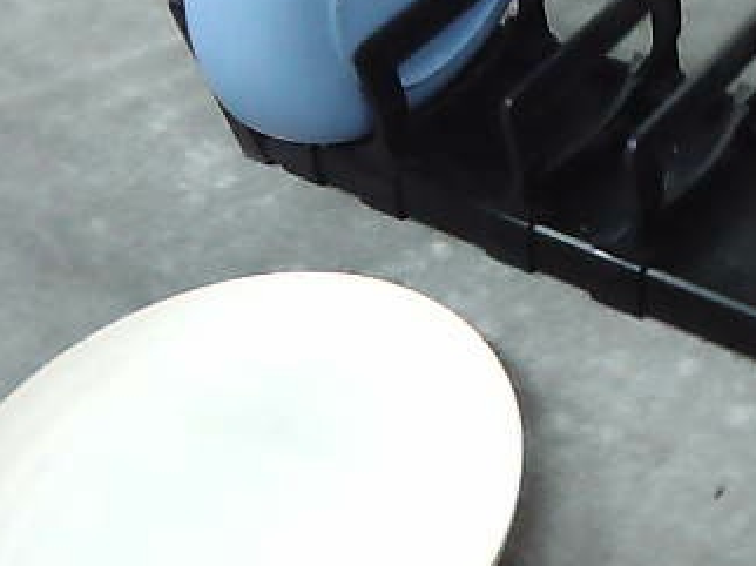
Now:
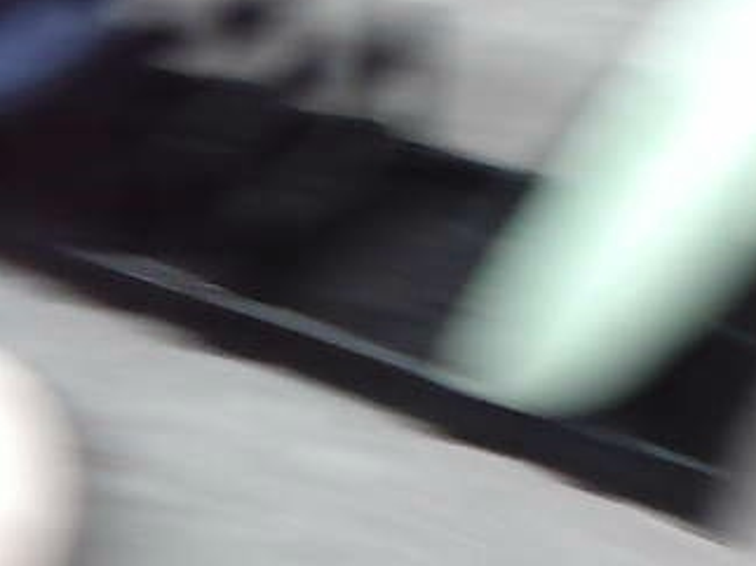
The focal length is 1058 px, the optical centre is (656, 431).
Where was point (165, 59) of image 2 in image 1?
[555, 35]
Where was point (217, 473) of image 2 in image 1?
[624, 419]
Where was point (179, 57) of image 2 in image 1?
[567, 32]
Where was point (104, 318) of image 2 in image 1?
[520, 277]
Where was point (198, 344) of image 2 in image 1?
[596, 302]
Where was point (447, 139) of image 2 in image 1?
out of view
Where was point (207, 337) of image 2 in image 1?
[608, 296]
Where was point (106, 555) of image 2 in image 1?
[544, 487]
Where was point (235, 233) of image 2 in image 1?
[630, 203]
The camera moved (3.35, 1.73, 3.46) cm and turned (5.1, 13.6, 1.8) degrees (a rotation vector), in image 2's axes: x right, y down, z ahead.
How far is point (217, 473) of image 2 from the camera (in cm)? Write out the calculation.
In image 1: (624, 419)
Lens distortion: small
Corrected for the turn = (624, 419) rotated by (-5.1, -13.6, -1.8) degrees = (366, 520)
Disparity in x = 366 − 217 = 149 px
Pixels from centre = 366 − 656 = -290 px
Depth = (focal length × move right − pixels from centre × move ahead) ÷ disparity = (1058 × 3.35 − (-290) × 3.46) ÷ 149 = (3544.3 − (-1003.4)) ÷ 149 = 4547.7 ÷ 149 = 30.5 cm
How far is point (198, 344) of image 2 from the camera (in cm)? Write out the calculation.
In image 1: (596, 302)
Lens distortion: small
Corrected for the turn = (596, 302) rotated by (-5.1, -13.6, -1.8) degrees = (334, 400)
Disparity in x = 334 − 198 = 136 px
Pixels from centre = 334 − 656 = -322 px
Depth = (focal length × move right − pixels from centre × move ahead) ÷ disparity = (1058 × 3.35 − (-322) × 3.46) ÷ 136 = (3544.3 − (-1114.12)) ÷ 136 = 4658.42 ÷ 136 = 34.3 cm
